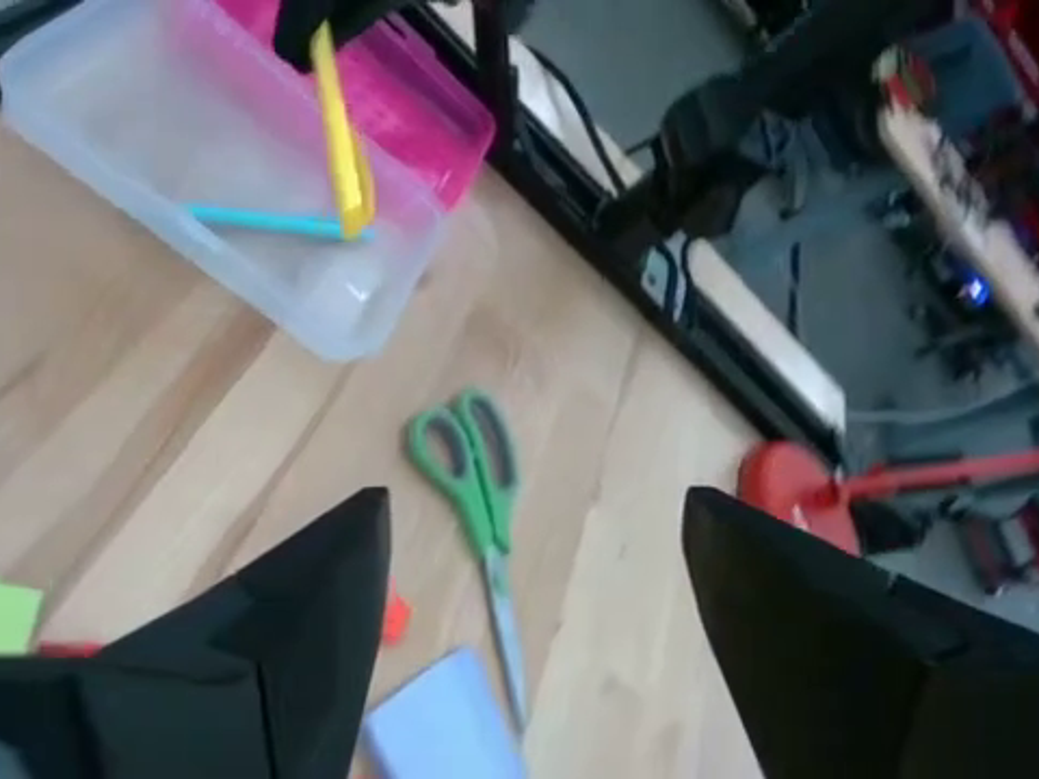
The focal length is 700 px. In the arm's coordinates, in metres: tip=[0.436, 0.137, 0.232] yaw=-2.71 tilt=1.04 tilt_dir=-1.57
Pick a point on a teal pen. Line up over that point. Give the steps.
Teal pen: at (237, 217)
Going straight down, the gripper lands at: (140, 691)
Error right in the picture: about -0.010 m (measured parallel to the ground, though from here the point appears right of the landing spot)
Error up in the picture: about 0.238 m
Picture right, in the arm's axes = (cos(yaw), sin(yaw)) = (cos(-2.71), sin(-2.71)) = (-0.908, -0.418)
Picture up, in the arm's axes = (-sin(yaw), cos(yaw)) = (0.418, -0.908)
Move = error right * picture right + error up * picture up = -0.010 * (-0.908, -0.418) + 0.238 * (0.418, -0.908) = (0.109, -0.212) m
Target = tip + move = (0.436, 0.137) + (0.109, -0.212) = (0.545, -0.075) m
Distance to move = sqrt(0.109^2 + (-0.212)^2) = 0.238 m
Already lined up (within 0.02 m)? 0.238 >= 0.02, so no
